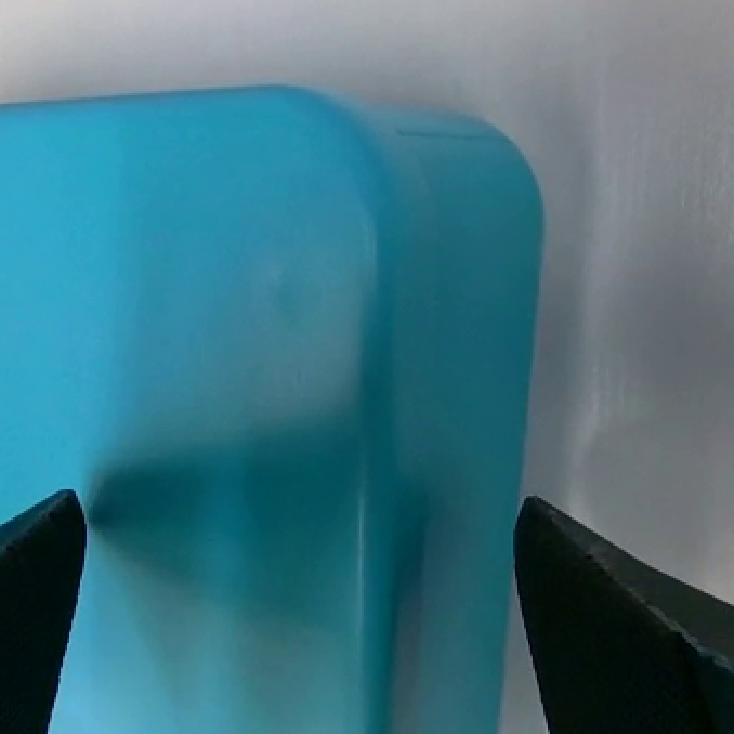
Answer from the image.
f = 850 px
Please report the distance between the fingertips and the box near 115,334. Approx. 4.5 centimeters.
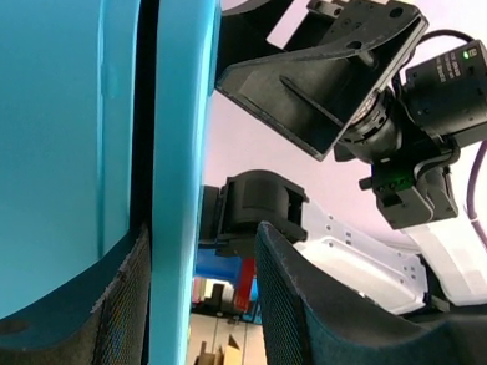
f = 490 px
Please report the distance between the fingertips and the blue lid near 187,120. Approx. 4.2 centimeters.
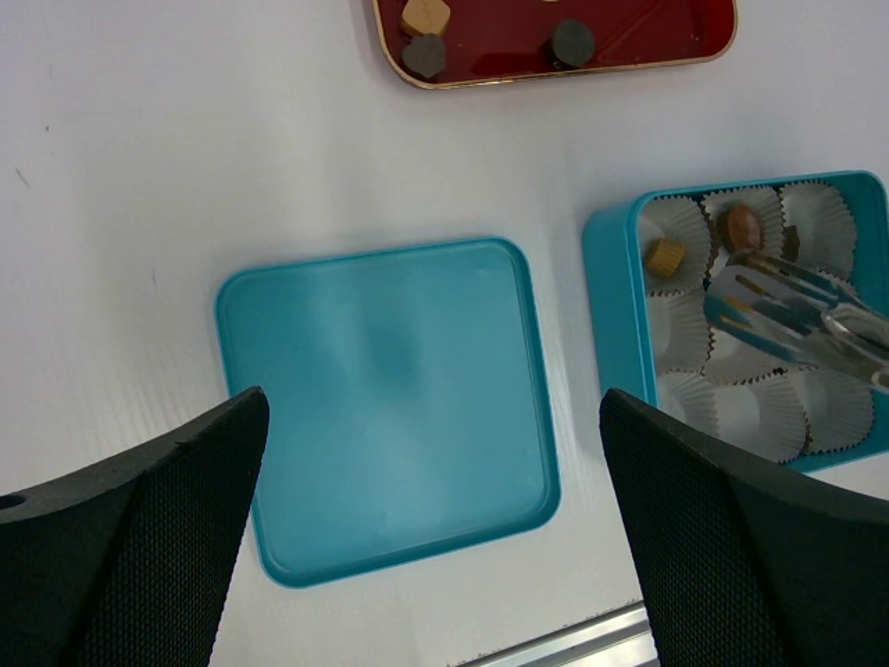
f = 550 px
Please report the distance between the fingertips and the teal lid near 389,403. Approx. 18.4 centimeters.
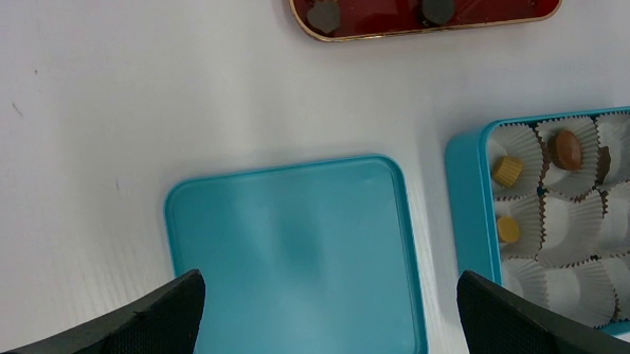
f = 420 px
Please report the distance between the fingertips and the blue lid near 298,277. Approx. 18.3 centimeters.
